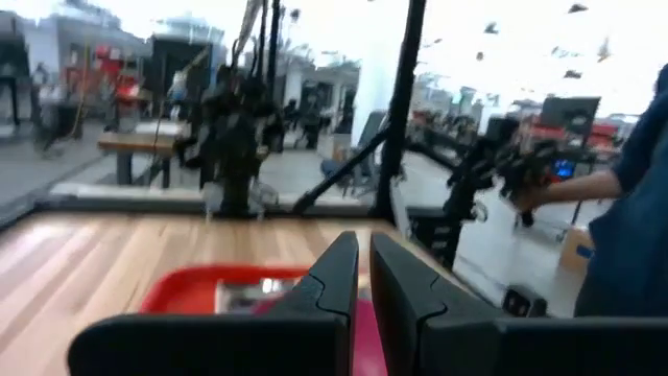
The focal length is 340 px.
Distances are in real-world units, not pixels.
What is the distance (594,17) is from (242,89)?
456.9 cm

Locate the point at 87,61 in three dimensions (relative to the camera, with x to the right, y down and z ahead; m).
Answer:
(-3.085, -1.610, 4.144)

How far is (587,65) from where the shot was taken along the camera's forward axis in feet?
12.425

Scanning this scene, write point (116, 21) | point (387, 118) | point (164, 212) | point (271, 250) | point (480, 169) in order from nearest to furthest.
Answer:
point (271, 250), point (164, 212), point (387, 118), point (480, 169), point (116, 21)

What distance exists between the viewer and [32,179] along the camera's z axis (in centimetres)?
323.0

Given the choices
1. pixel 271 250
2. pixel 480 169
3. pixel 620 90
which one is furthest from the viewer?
pixel 620 90

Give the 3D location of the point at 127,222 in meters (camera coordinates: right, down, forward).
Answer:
(-0.399, 0.061, 0.644)

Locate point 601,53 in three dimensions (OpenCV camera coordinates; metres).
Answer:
(2.925, -1.509, 3.677)

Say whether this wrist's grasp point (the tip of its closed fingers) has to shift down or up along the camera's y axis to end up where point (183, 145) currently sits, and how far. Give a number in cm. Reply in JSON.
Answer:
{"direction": "up", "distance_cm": 9.6}

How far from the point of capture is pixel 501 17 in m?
4.150

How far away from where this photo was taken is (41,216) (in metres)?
0.617

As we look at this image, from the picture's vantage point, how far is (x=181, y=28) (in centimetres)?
416.2

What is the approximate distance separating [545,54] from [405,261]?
16.171 ft

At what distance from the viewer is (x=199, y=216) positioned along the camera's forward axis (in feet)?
2.371

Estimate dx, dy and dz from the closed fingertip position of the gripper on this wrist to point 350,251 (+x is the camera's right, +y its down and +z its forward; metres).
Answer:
(-0.006, -0.003, -0.022)

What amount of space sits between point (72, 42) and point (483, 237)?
527.1 centimetres

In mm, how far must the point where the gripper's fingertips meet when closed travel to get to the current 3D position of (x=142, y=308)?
367

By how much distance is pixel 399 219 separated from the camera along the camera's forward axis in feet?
2.587

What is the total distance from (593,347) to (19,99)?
5760 mm

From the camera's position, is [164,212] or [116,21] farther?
[116,21]

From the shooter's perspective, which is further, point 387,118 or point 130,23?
point 130,23

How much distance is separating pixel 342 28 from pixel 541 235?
11.605ft

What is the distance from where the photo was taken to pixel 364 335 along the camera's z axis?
0.392m

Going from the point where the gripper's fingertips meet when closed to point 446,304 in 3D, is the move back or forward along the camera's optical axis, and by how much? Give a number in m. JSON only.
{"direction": "back", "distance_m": 0.047}

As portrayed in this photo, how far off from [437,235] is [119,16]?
16.068ft

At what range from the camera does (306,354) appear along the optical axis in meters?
0.037
